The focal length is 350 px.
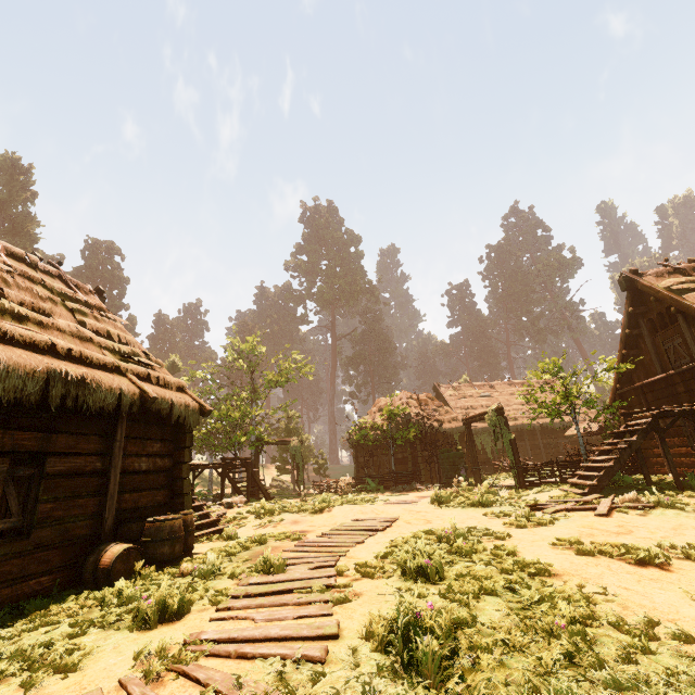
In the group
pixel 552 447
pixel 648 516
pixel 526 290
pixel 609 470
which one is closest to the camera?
pixel 648 516

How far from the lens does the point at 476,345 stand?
68.8 m

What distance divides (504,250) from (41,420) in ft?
260

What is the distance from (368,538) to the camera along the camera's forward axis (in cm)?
795

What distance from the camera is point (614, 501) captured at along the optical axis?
919cm

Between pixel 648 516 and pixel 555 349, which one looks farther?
pixel 555 349

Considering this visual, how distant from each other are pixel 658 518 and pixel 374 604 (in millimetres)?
7335

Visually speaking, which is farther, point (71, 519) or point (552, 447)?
point (552, 447)

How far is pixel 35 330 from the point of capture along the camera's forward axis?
20.9 ft

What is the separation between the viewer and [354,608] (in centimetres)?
406

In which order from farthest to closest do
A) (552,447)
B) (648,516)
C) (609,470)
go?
(552,447) > (609,470) > (648,516)

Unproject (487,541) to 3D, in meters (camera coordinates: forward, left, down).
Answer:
(6.69, -2.69, 3.73)

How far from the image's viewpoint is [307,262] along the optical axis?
67.8 m

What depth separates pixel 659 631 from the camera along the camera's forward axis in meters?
3.49

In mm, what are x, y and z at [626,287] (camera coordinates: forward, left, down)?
(13906, -11147, -2412)

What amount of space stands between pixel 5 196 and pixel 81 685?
5249 cm

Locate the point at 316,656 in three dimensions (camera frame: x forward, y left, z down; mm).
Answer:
(3012, 268, 2678)

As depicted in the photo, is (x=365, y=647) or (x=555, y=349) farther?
(x=555, y=349)

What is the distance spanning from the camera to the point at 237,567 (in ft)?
20.8

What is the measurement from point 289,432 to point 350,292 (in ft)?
111

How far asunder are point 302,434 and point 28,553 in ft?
126

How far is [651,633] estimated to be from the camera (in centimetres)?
337

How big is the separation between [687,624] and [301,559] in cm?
522
